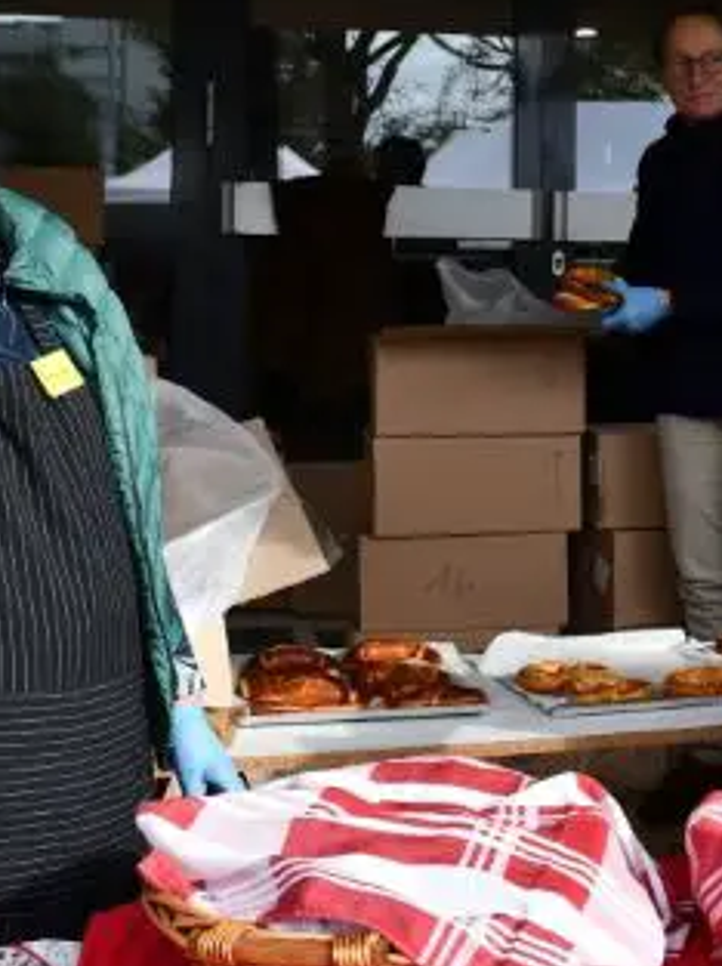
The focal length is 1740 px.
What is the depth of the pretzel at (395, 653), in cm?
324.8
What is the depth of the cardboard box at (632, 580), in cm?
456.6
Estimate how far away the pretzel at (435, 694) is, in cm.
305.7
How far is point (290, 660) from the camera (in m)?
3.26
